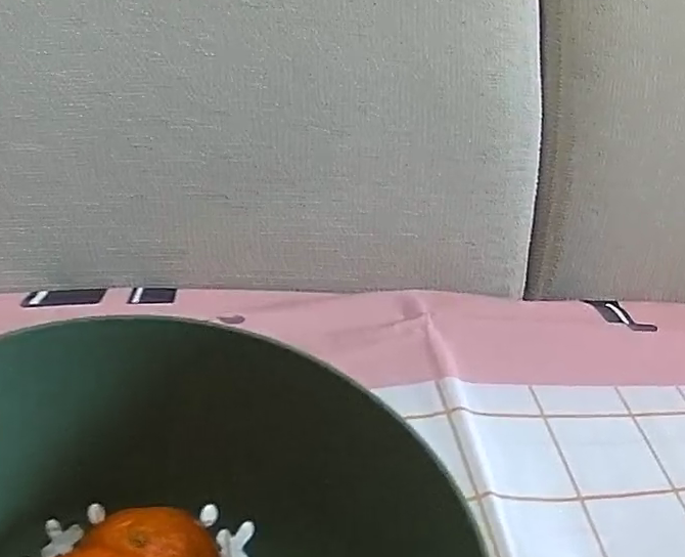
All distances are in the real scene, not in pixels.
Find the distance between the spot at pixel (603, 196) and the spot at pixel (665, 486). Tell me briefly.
21.3 centimetres or so.

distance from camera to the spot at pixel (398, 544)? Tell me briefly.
Close to 20.8 centimetres.

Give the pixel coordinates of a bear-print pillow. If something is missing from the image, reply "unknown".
unknown

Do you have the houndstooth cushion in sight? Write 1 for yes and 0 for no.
0

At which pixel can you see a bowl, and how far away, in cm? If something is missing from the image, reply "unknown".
(32, 428), 23.6 centimetres

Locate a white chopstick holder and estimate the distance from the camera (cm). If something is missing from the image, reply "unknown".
unknown

